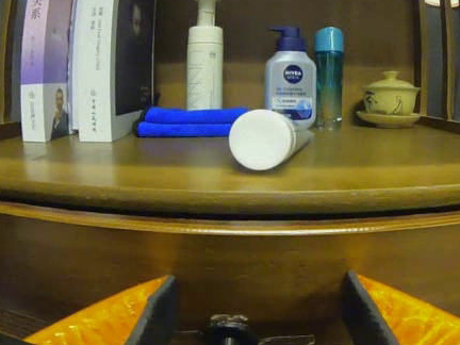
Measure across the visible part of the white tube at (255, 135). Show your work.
Physical size ≈ 3.9 cm
Endpoints: (235, 123), (289, 156)
Size in the image = √((289 - 235)² + (156 - 123)²) = 63 px
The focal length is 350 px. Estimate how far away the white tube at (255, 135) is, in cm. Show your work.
Distance = focal length · physical size / size in the image = 350 · 3.9 / 63 = 21.7 cm
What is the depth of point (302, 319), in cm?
14.4
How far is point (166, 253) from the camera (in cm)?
13.6
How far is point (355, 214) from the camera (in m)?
0.17
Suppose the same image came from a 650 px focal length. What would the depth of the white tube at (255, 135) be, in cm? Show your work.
Distance = focal length · physical size / size in the image = 650 · 3.9 / 63 = 40.2 cm
